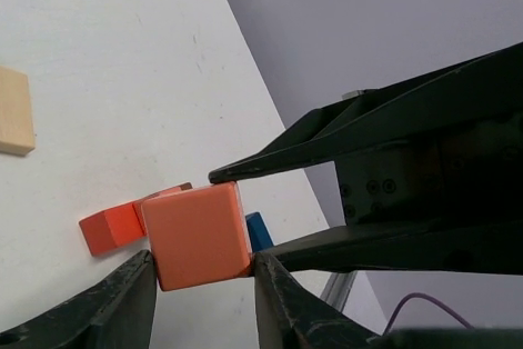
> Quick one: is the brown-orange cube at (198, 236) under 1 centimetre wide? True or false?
false
